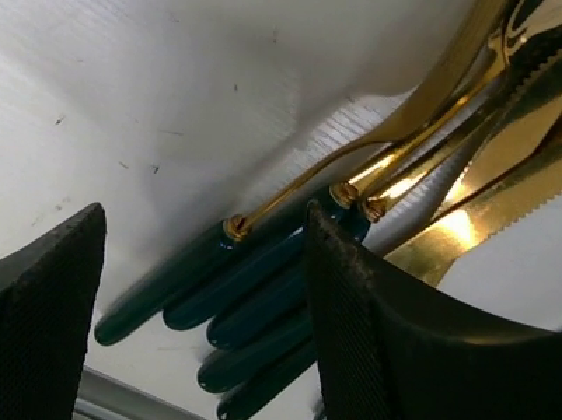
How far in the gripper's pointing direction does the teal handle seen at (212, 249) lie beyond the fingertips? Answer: Around 0.5 centimetres to go.
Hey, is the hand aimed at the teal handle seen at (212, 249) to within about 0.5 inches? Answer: No
